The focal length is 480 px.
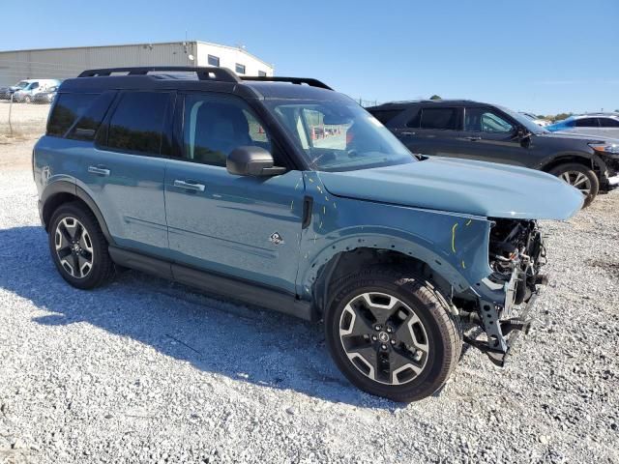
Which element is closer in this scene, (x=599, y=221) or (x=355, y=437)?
(x=355, y=437)

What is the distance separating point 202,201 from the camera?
3488 millimetres

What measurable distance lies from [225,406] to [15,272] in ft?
10.7

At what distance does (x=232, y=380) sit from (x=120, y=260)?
1.68 metres

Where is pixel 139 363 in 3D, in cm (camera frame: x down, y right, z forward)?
(89, -115, 326)

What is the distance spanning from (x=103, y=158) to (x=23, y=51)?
5972 centimetres

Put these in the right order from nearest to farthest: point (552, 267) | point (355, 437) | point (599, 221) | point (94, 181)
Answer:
1. point (355, 437)
2. point (94, 181)
3. point (552, 267)
4. point (599, 221)

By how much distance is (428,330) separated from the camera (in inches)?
108

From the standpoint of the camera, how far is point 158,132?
3.82m

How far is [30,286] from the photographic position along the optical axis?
4.52 m

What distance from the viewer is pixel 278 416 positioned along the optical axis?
2770mm

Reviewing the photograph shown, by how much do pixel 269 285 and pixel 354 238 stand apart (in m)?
0.79

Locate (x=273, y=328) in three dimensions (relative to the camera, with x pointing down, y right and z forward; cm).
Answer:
(77, -29, 384)

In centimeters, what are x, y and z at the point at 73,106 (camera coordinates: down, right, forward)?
(-114, -215, 440)

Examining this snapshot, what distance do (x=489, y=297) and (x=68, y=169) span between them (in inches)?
145

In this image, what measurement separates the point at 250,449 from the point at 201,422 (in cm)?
36

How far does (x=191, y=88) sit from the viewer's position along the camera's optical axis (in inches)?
145

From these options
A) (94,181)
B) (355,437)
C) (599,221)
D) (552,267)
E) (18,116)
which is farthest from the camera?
(18,116)

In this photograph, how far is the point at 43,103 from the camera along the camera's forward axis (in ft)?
106

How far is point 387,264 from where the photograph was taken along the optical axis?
2967 mm

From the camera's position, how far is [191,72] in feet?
13.3

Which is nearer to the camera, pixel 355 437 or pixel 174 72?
pixel 355 437

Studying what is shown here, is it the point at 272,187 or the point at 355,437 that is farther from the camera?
the point at 272,187
